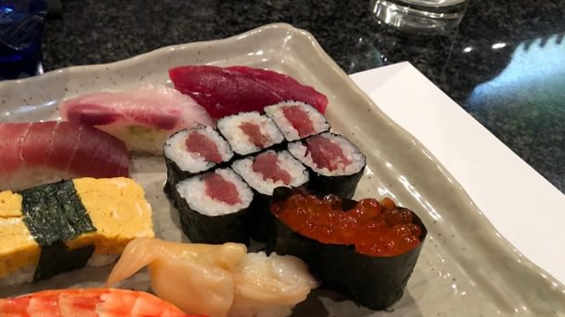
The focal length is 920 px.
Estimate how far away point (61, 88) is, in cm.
38.2
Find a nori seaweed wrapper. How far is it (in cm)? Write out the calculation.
Location: (349, 263)
Edge pixels: (274, 233), (405, 283)
Size in the image = sqrt((405 - 274)^2 + (283 - 233)^2) = 140 px
Actual size: about 4.7 cm
Distance = focal length * actual size / size in the image = 920 * 4.7 / 140 = 30.9 cm
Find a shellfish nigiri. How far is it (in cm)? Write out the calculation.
Location: (219, 279)
Edge pixels: (117, 263), (307, 294)
Size in the image = sqrt((307 - 117)^2 + (294 - 263)^2) = 193 px
Actual size: about 6.3 cm
Distance = focal length * actual size / size in the image = 920 * 6.3 / 193 = 30.0 cm
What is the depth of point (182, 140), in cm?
34.9
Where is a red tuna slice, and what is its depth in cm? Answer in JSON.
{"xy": [35, 151], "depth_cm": 34.3}
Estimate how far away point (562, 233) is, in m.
0.35
